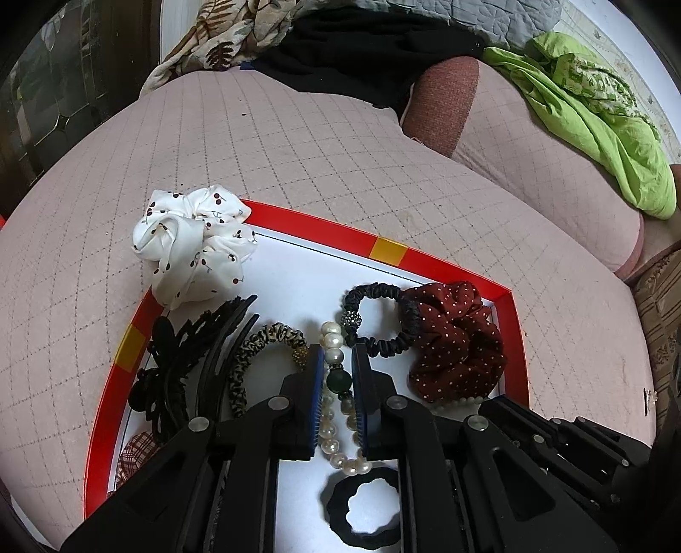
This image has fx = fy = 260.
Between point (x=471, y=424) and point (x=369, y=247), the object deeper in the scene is point (x=369, y=247).
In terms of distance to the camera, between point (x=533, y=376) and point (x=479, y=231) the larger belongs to point (x=479, y=231).
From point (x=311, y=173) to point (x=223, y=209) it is 0.132 m.
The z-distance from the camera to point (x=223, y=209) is 0.155 m.
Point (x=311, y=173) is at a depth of 0.259 m.
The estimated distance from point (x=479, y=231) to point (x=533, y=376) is 0.181 m.
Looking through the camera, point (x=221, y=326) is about 0.118 m away.
